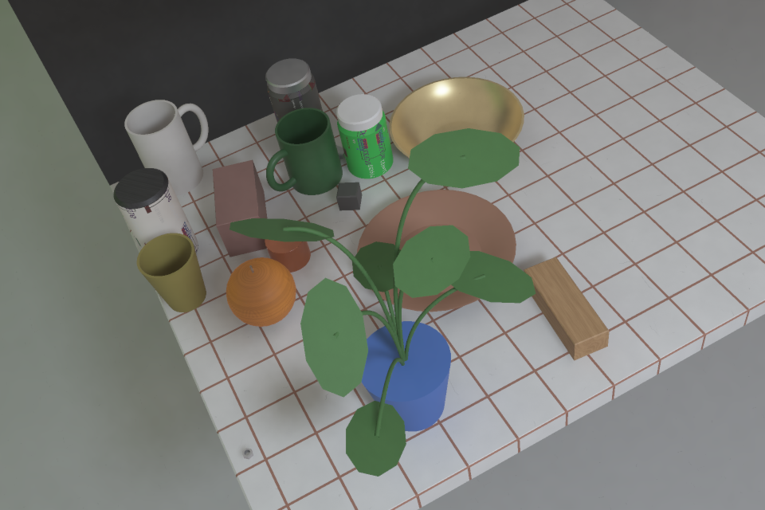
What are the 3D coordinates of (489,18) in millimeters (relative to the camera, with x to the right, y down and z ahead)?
(164, -362, 1315)

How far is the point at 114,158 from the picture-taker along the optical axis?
1.37m

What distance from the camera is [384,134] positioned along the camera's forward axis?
3.554 feet

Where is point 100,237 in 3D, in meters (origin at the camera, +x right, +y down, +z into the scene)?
(-0.719, -0.046, 2.184)

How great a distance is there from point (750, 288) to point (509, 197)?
0.30 meters

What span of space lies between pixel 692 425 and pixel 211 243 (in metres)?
1.02

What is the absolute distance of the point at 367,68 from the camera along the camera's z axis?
1494mm

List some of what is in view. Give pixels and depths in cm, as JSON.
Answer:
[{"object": "box", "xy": [238, 205], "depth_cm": 104.6}, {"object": "cup", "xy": [167, 260], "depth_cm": 102.6}]

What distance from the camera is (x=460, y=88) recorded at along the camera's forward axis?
1.18 metres

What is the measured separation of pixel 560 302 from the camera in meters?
0.92

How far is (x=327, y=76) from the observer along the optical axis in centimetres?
146.4

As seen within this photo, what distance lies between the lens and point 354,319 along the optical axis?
0.70m

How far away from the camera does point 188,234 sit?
1.06m

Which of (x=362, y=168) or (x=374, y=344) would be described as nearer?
(x=374, y=344)

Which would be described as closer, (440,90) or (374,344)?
(374,344)

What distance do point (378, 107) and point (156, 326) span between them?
3.591ft

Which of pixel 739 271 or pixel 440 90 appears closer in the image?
pixel 739 271

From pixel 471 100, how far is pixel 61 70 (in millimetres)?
590
